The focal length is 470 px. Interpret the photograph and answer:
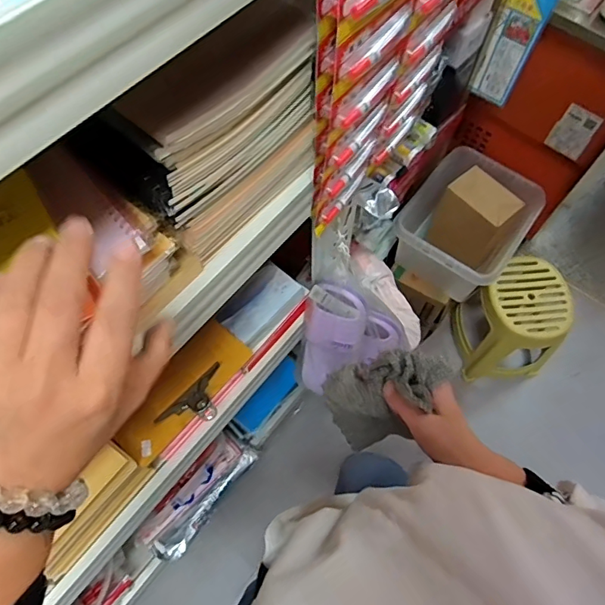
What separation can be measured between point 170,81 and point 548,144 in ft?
4.007

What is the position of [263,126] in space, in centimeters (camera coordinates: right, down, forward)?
(-3.5, -16.3, 44.0)

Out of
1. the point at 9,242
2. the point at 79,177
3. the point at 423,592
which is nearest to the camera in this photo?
the point at 423,592

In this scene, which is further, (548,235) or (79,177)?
(548,235)

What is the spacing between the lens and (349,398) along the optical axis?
453mm

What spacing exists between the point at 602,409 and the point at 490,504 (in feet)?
5.275

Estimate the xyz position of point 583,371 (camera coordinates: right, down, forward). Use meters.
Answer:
(0.987, 0.240, 1.577)

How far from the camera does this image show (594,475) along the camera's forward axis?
5.117 ft

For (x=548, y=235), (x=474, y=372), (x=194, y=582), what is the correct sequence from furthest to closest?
(x=548, y=235) → (x=474, y=372) → (x=194, y=582)

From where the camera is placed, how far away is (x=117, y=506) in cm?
73.7

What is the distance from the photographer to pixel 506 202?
1.140 metres

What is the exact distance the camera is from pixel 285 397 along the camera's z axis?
124.4 cm

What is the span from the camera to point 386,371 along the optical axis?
427 millimetres

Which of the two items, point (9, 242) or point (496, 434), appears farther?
point (496, 434)

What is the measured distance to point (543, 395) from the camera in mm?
1602

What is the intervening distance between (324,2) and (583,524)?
1.264 ft

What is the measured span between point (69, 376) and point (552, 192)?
1.554 metres

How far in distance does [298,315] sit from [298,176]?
355 millimetres

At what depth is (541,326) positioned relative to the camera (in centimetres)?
127.0

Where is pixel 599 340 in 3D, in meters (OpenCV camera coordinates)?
(1.028, 0.130, 1.553)

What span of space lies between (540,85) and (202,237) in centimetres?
113.0

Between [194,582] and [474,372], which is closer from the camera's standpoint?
[194,582]

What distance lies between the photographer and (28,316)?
20.7 cm
